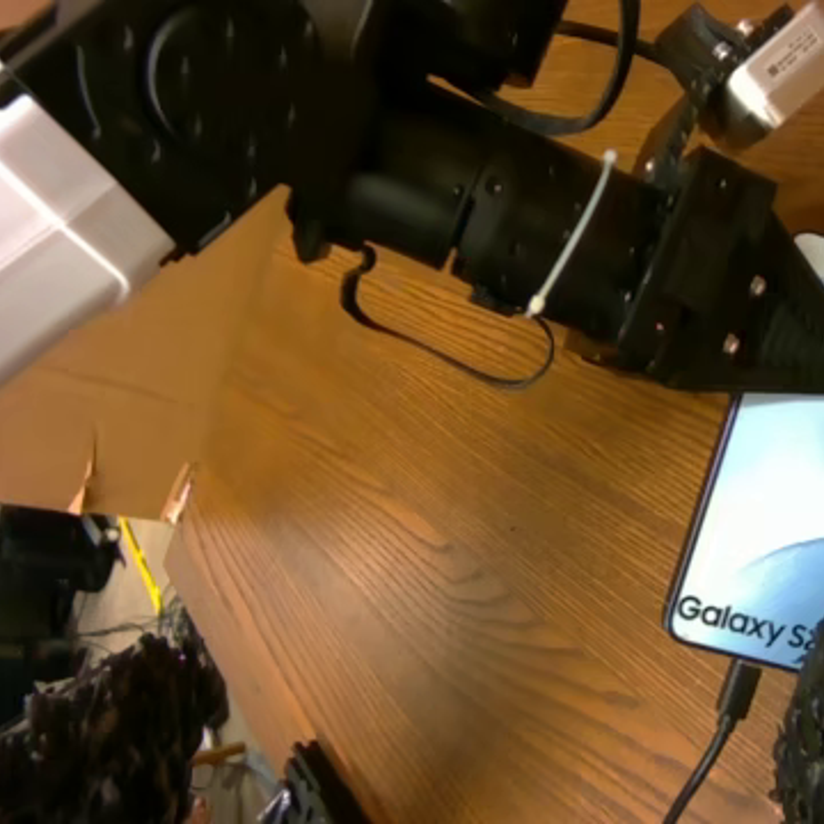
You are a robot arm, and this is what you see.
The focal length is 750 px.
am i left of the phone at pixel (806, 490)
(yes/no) yes
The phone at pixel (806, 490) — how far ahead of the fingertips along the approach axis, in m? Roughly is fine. ~0.17 metres
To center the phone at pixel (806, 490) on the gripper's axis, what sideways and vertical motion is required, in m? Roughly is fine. right 0.11 metres, down 0.07 metres
